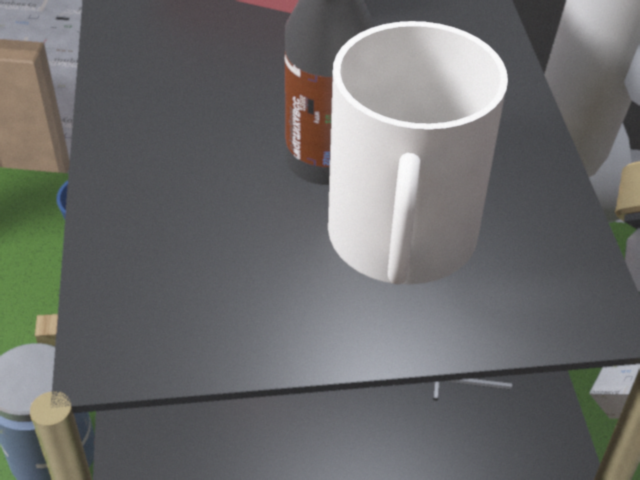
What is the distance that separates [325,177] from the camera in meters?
0.613

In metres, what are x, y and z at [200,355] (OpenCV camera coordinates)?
(-0.062, 0.060, 0.528)

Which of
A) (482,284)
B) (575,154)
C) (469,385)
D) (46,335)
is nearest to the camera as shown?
(482,284)

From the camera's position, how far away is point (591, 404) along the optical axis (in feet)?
3.305

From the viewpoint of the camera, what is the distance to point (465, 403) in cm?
67.3

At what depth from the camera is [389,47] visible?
0.548 m

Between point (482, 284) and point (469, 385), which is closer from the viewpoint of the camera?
point (482, 284)

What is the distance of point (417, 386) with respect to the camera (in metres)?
0.682

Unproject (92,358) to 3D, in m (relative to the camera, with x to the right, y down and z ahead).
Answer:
(-0.117, 0.061, 0.526)

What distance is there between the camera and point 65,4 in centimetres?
302.9

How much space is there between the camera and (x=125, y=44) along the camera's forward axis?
71.3 cm

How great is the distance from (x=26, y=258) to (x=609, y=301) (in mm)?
748

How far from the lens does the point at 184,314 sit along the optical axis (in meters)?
0.547

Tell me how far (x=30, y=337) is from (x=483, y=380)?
0.552 m

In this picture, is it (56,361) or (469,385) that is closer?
(56,361)

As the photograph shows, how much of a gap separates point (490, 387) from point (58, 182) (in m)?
0.701

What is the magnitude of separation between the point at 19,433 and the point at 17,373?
5.1cm
